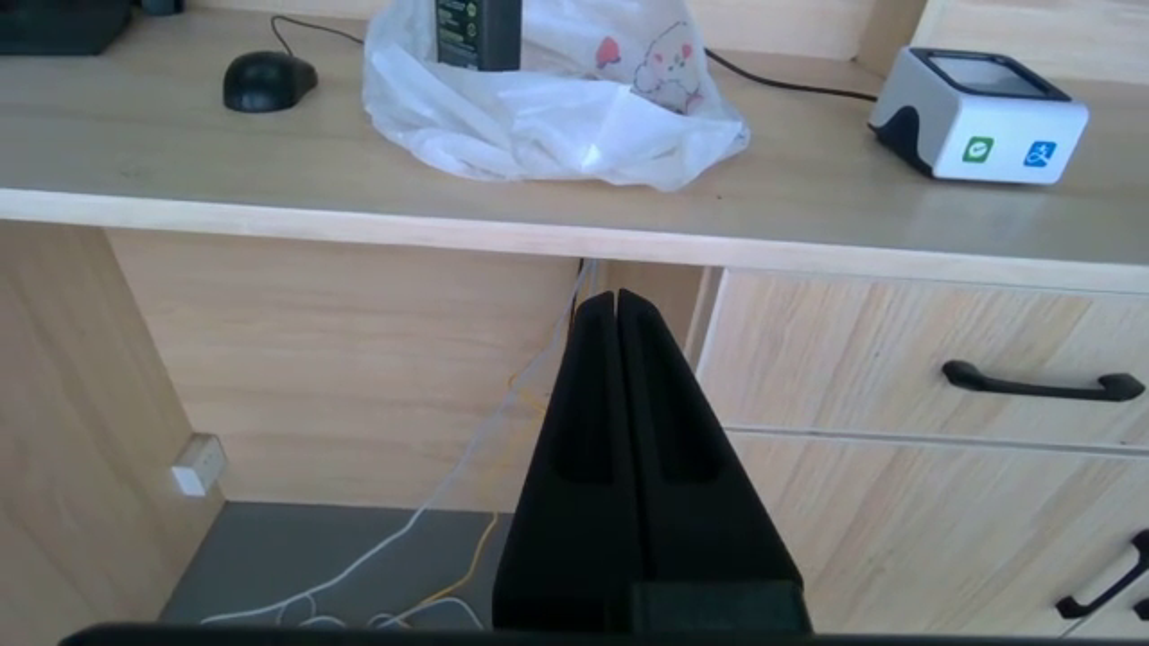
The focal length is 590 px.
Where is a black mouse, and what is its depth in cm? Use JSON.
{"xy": [270, 79], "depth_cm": 43.6}
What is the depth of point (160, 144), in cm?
38.1
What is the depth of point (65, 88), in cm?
45.4
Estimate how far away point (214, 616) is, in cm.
107.1
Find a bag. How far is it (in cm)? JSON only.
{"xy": [613, 113], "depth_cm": 28.1}
